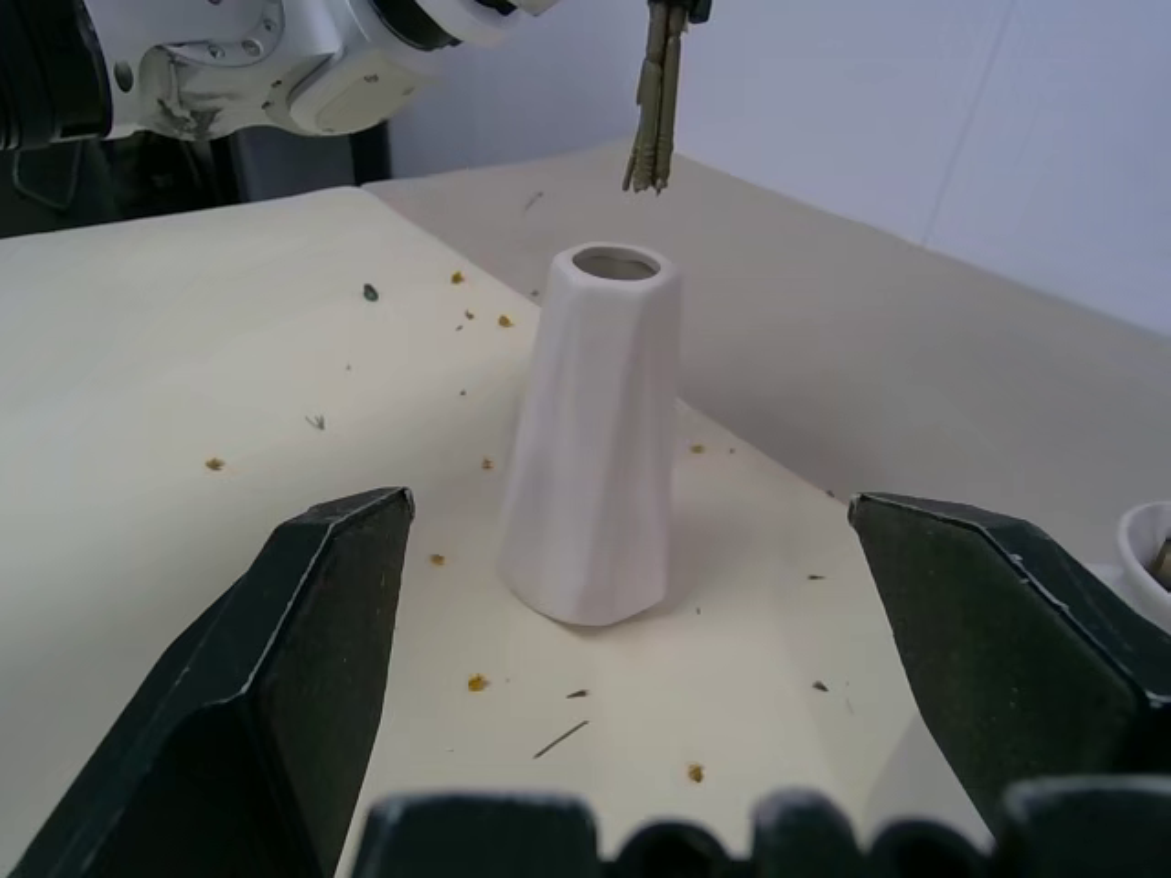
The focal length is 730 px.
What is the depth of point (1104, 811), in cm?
4.9
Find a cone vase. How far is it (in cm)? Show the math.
Position in the image: (597, 456)
Edges: (578, 623), (612, 244)
Span in pixels = sqrt((612 - 578)^2 + (623 - 244)^2) = 381 px
Actual span ≈ 14.8 cm
Depth = focal length * actual span / span in pixels = 730 * 14.8 / 381 = 28.4 cm
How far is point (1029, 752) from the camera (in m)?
0.068
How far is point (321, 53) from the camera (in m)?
0.241
